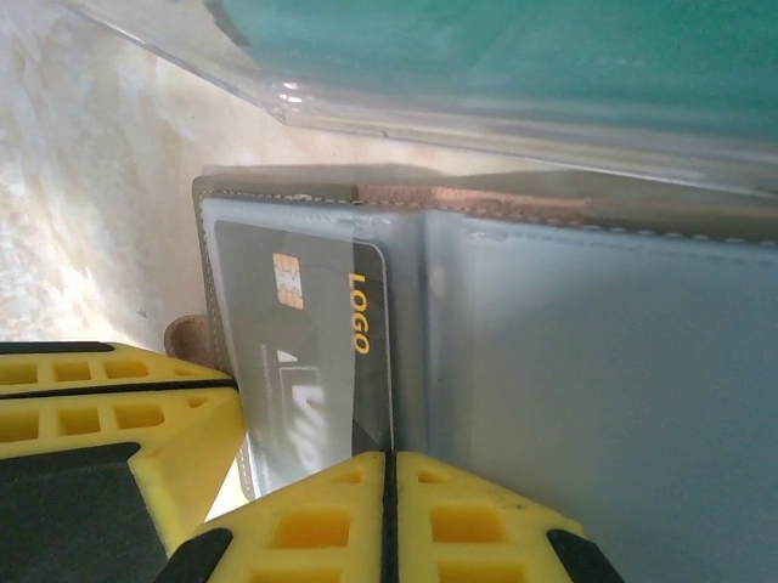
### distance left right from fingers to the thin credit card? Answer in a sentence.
It's 1.8 centimeters to the left.

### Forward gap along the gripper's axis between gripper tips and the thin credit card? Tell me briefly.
Still 1.9 centimeters.

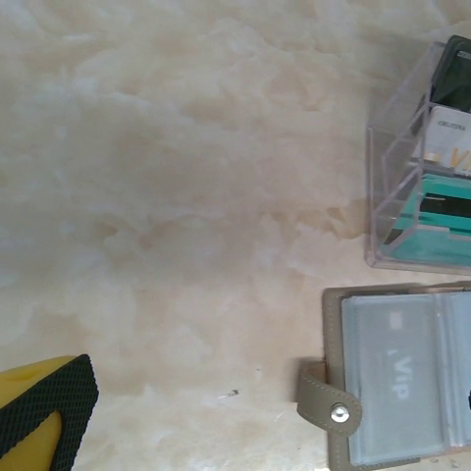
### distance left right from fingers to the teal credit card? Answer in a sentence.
It's 10.7 centimeters to the right.

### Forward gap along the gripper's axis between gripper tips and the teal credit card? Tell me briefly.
Still 14.2 centimeters.

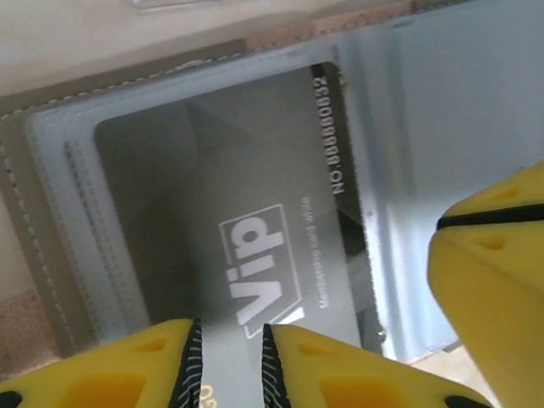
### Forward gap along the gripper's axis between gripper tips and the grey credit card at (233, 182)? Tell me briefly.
Still 2.5 centimeters.

